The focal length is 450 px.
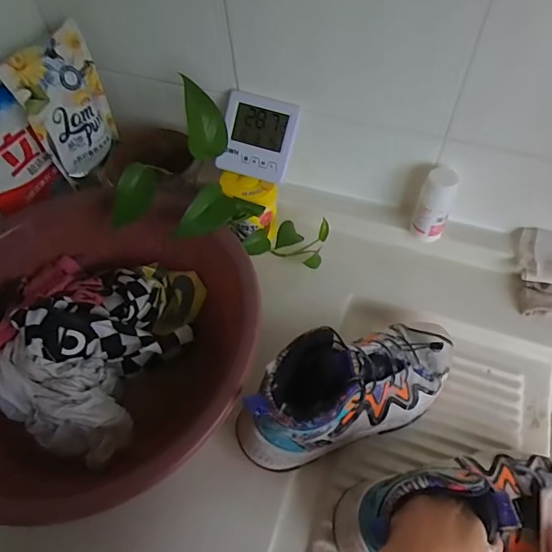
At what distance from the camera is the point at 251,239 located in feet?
1.905

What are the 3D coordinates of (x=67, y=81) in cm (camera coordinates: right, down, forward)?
(-25.4, -23.7, 57.1)

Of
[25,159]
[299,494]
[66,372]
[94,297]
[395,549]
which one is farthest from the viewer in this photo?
[25,159]

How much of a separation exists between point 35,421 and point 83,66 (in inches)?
17.06

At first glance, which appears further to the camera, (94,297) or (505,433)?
(94,297)

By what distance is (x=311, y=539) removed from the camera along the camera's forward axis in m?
0.442

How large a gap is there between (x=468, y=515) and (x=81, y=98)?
640 mm

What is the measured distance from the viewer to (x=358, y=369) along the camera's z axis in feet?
1.327

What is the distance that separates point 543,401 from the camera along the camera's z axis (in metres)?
0.527

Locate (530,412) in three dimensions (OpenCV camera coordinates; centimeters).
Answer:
(30.4, 16.3, 51.8)

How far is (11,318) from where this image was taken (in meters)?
0.548

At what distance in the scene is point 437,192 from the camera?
53.9 cm

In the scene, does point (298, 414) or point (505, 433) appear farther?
point (505, 433)

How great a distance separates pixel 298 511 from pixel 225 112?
477 mm

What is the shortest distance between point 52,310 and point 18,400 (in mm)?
112

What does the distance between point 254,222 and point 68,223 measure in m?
0.293

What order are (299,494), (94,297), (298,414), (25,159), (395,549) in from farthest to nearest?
(25,159)
(94,297)
(299,494)
(298,414)
(395,549)

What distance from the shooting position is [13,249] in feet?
1.982

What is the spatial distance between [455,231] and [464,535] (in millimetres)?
417

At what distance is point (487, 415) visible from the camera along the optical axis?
509 millimetres

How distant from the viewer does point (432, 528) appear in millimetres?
328

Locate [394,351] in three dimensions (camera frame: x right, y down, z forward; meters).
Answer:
(0.130, 0.083, 0.484)

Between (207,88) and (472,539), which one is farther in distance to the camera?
(207,88)
